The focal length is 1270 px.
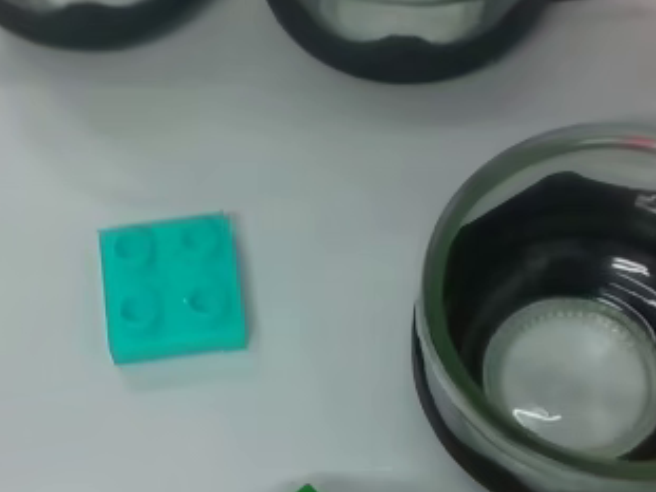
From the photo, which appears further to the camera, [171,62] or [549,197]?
[171,62]

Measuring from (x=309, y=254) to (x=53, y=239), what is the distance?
63 millimetres

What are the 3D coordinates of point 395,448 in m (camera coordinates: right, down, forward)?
(0.015, 0.046, 0.287)

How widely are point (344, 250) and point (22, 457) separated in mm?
91

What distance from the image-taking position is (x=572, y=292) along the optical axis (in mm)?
302

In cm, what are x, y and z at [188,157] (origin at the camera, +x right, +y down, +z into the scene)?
(-3.5, -2.2, 32.2)

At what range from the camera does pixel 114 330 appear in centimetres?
29.3

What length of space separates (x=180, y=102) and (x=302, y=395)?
0.283ft

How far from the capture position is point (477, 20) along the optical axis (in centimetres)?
30.3

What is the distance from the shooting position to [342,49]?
1.033 feet

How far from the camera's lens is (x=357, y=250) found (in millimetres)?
310

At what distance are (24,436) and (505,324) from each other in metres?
0.114

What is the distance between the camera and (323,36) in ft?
1.031

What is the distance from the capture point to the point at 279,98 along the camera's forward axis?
0.330 m

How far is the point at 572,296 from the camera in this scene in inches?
11.90

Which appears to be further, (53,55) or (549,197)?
(53,55)

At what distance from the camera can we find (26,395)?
29.2 cm

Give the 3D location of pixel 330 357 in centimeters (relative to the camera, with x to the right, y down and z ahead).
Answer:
(0.1, 2.6, 29.7)

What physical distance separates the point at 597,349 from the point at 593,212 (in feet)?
0.107

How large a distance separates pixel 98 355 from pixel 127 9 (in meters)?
0.086
